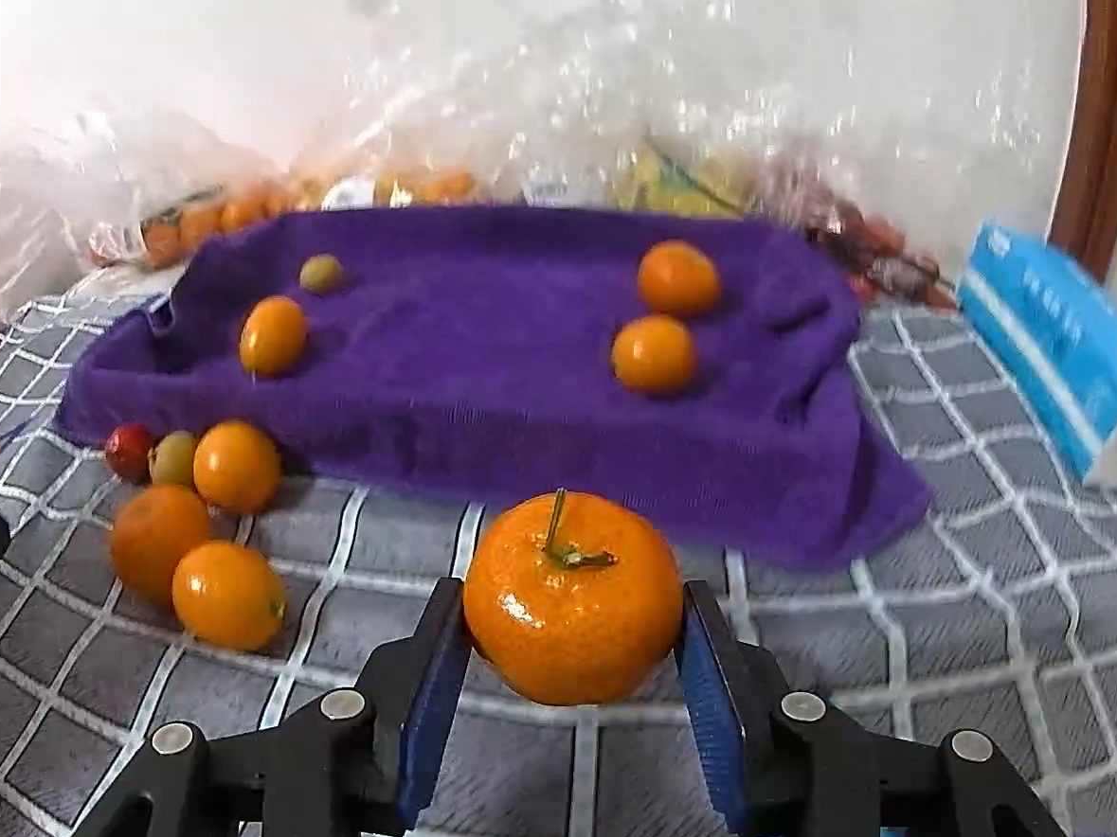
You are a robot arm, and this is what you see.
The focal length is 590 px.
Operator: For someone opposite the camera, to bring the red fruit @ (x=129, y=449) closer to the small green fruit @ (x=321, y=272), should I say move it to your left or right?
A) left
B) right
Robot: A
Operator: When the oval orange fruit @ (x=271, y=335) is dragged toward the photo's centre, which side of it leads, left or right?
A) left
B) right
Robot: B
Operator: If the small green fruit @ (x=321, y=272) were pushed straight away from the stemmed mandarin @ (x=574, y=598), which way would it move from the camera's view, right or left?
A) left
B) right
Robot: A
